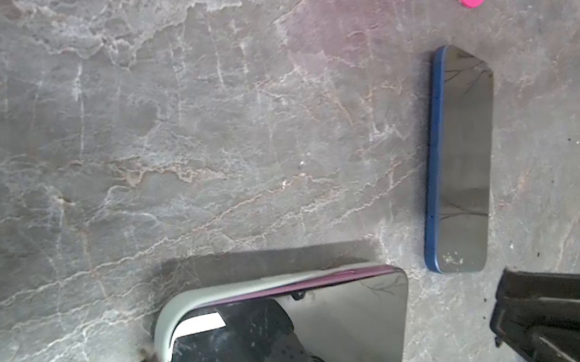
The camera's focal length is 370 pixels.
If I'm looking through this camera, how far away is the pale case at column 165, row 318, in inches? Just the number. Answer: 5
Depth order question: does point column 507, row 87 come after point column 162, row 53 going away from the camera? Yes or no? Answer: Yes.
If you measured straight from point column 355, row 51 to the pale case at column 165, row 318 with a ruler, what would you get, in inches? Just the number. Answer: 7
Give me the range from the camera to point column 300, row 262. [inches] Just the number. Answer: 8
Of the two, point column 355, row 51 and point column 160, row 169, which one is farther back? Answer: point column 355, row 51
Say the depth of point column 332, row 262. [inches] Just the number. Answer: 8
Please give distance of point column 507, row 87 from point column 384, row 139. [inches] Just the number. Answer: 7
